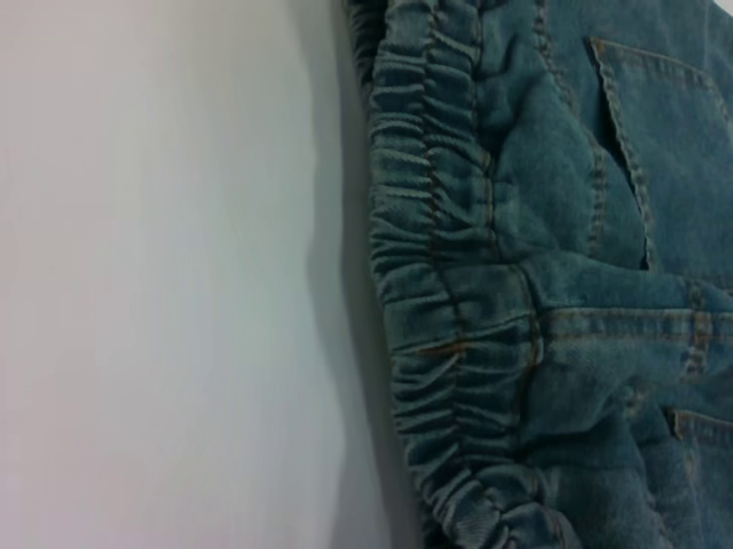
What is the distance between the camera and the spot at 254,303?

18.9 cm.

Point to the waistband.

459,287

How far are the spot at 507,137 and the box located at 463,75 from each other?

No box in view, so I can't say.

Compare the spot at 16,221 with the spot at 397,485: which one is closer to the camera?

The spot at 16,221.

